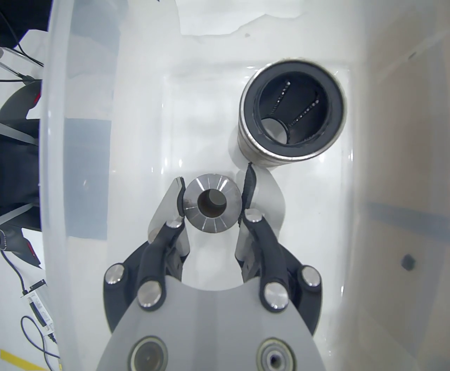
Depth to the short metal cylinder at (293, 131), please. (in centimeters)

about 12.7 cm

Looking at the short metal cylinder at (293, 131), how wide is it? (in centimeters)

about 4.9 cm

